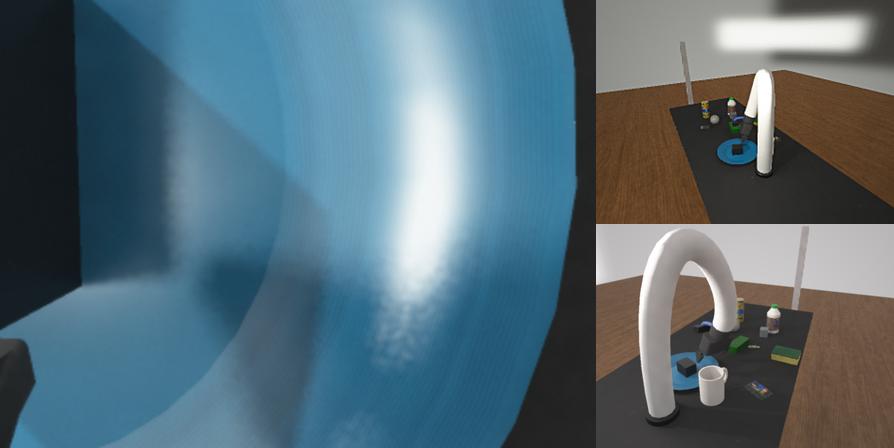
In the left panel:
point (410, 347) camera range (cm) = 12.4
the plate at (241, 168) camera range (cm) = 13.5
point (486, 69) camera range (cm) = 11.3
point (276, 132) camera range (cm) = 13.3
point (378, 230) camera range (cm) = 12.6
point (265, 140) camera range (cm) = 13.4
